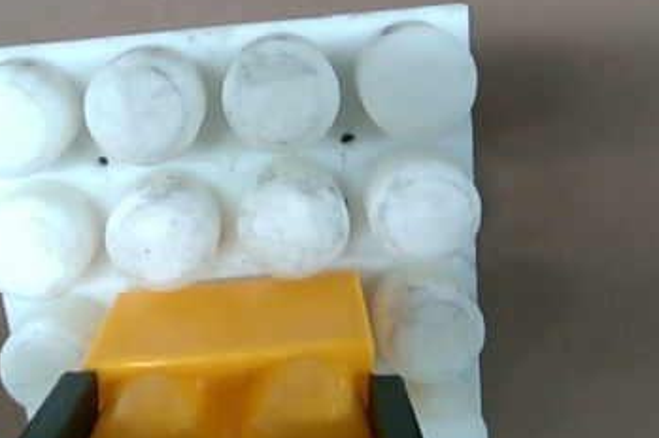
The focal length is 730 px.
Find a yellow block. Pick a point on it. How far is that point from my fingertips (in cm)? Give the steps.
Where the fingertips would meet: at (231, 411), depth ≈ 16.4 cm
Yellow block: at (231, 376), depth ≈ 15.3 cm
Ahead = object depth - fingertip depth = 15.3 - 16.4 = -1.1 cm
Right of the fingertips ≈ 0.1 cm
Down from the fingertips ≈ -1.1 cm
Distance = sqrt(ahead^2 + right^2 + down^2) = sqrt((-1.1)^2 + 0.1^2 + (-1.1)^2) = 1.6 cm
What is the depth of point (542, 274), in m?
0.204
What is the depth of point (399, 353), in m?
0.179
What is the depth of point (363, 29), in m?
0.181
